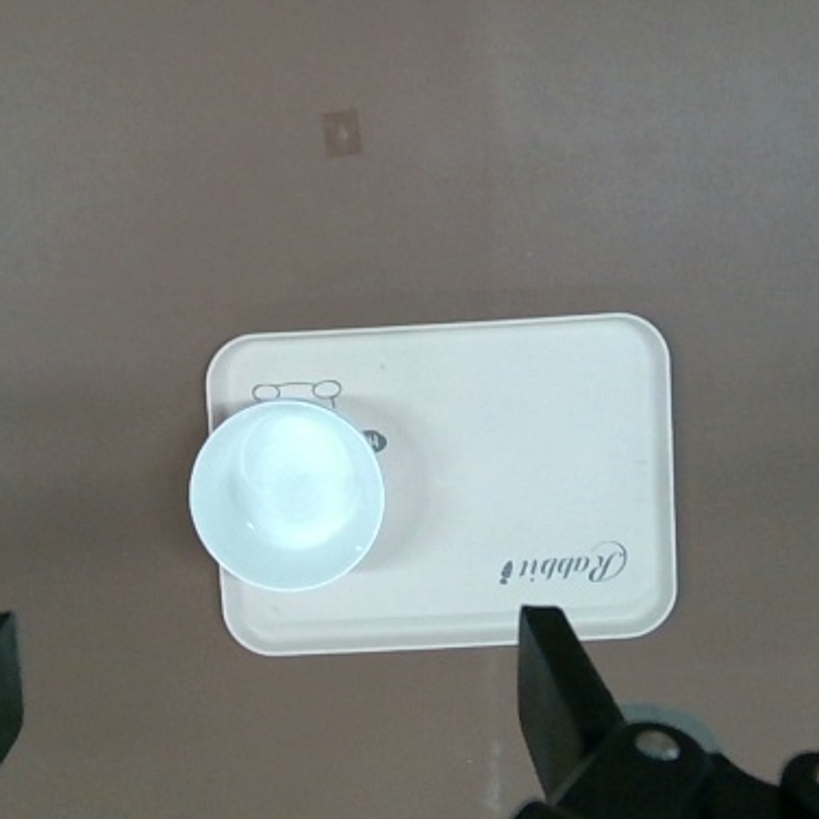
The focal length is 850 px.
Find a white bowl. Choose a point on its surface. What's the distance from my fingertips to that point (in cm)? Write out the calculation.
Where the fingertips would meet: pixel (273, 625), depth ≈ 16.4 cm
White bowl: pixel (287, 498), depth ≈ 55.5 cm
Ahead = object depth - fingertip depth = 55.5 - 16.4 = 39.1 cm
Right of the fingertips ≈ -1.5 cm
Down from the fingertips ≈ 6.4 cm
Total distance = sqrt(ahead^2 + right^2 + down^2) = sqrt(39.1^2 + (-1.5)^2 + 6.4^2) = 39.6 cm
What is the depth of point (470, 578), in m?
0.572
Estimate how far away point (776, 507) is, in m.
0.565
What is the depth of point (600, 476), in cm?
56.5
